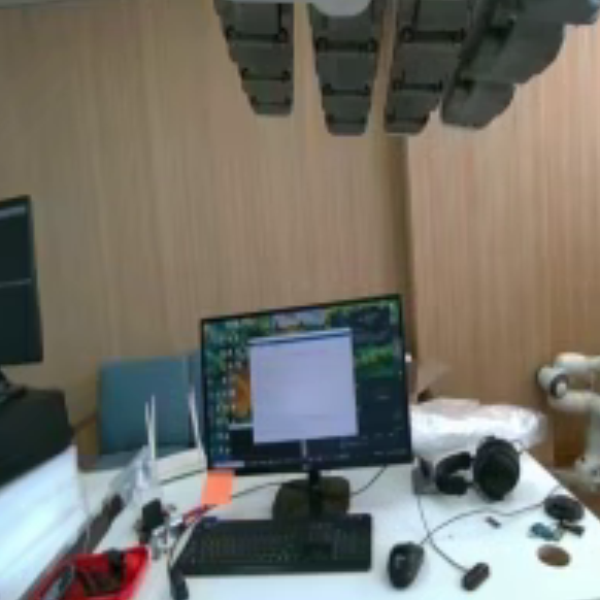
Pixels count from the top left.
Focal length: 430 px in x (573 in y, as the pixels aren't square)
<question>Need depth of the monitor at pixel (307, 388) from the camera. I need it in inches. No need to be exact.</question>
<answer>Around 44 inches.</answer>
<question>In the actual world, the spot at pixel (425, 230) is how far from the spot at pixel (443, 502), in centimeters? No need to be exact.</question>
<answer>They're about 176 centimeters apart.</answer>
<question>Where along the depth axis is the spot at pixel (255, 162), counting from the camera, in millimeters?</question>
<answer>It's roughly 2842 millimeters from the lens.</answer>
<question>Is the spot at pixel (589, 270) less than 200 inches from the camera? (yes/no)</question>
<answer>yes</answer>
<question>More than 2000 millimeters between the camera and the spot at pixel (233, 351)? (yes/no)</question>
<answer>no</answer>
